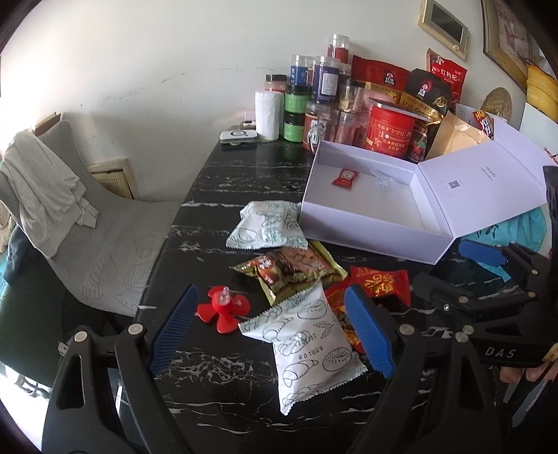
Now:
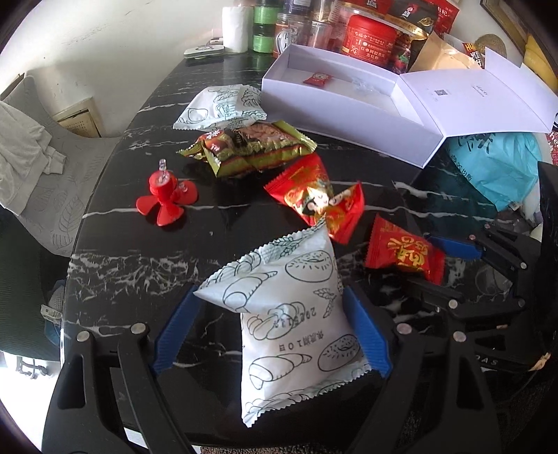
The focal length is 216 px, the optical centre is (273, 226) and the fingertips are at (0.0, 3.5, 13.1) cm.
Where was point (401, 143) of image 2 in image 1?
[417, 248]
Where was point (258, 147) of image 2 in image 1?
[302, 278]
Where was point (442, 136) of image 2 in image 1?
[452, 237]
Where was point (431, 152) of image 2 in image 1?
[443, 251]
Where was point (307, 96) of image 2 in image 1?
[339, 217]
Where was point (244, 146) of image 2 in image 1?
[290, 275]
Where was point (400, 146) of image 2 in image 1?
[416, 250]
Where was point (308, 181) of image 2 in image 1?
[341, 305]
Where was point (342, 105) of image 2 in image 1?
[367, 224]
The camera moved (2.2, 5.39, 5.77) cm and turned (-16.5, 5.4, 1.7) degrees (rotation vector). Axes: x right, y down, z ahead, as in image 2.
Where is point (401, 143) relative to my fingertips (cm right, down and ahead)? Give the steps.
Match in image 1: (417, 248)
Lens distortion: too large to triangulate
Depth by eye ≈ 22.0 cm
Right of the camera ≈ 16.1 cm
Down from the camera ≈ -10.4 cm
From the fingertips = (right, down, depth) − fingertips = (16.1, -10.4, 22.0) − (0.0, 3.5, 13.1) = (16.1, -13.9, 8.9) cm
Between the fingers? no
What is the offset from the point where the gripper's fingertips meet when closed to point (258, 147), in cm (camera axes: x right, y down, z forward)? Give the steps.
Match in image 1: (302, 278)
Lens distortion: too large to triangulate
Depth by eye ≈ 17.4 cm
Right of the camera ≈ -1.3 cm
Down from the camera ≈ -6.6 cm
From the fingertips = (right, down, depth) − fingertips = (-1.3, -6.6, 17.4) − (0.0, 3.5, 13.1) = (-1.3, -10.1, 4.3) cm
Between the fingers? no
